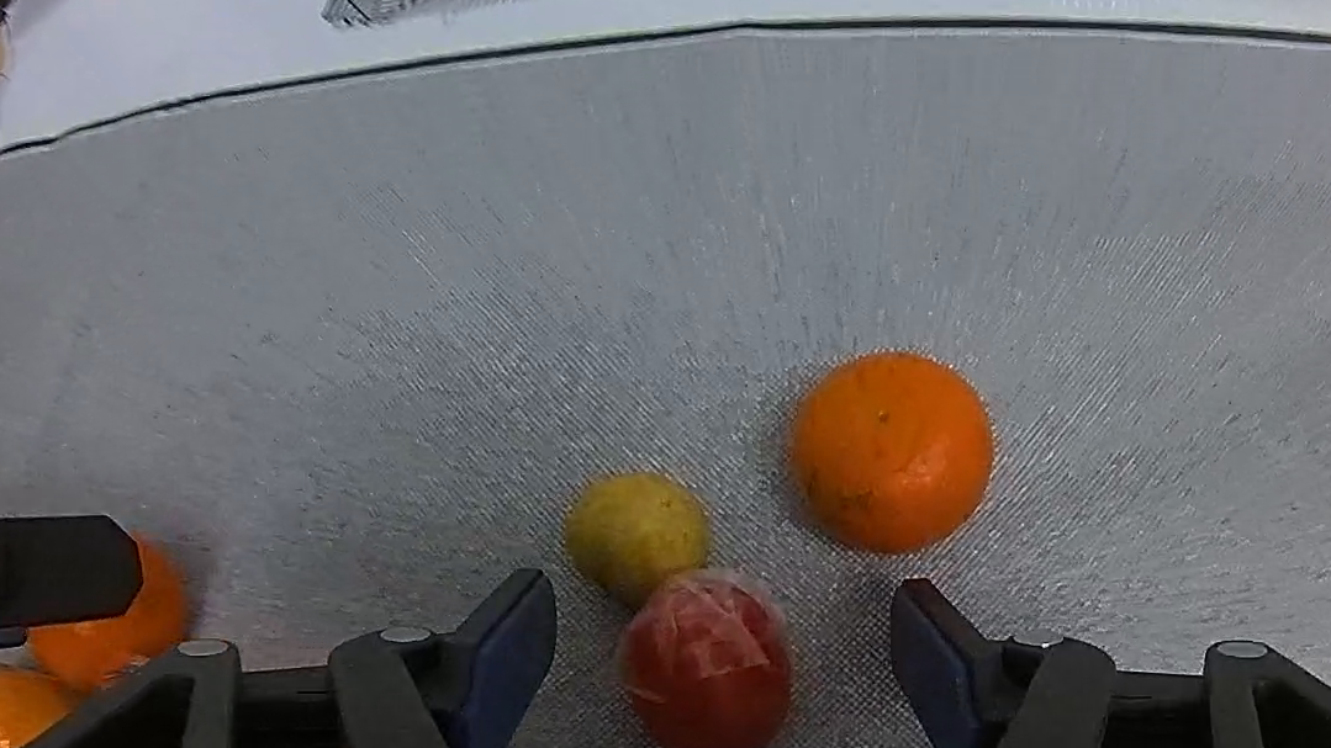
> Which direction would be a mistaken instruction for sliding from the orange at pixel x=891, y=449 over to the small round fruit at pixel x=635, y=536 in this image, left or right?
A) right
B) left
A
> Working left-to-right across the frame, which of the orange at pixel x=891, y=449 and the small round fruit at pixel x=635, y=536 gets handled last, the orange at pixel x=891, y=449 or the small round fruit at pixel x=635, y=536?
A) the orange
B) the small round fruit
A
> Which of the wrapped fruit at pixel x=711, y=668 or the small round fruit at pixel x=635, y=536 survives longer if the picture is cropped downward from its top?
A) the wrapped fruit
B) the small round fruit
A
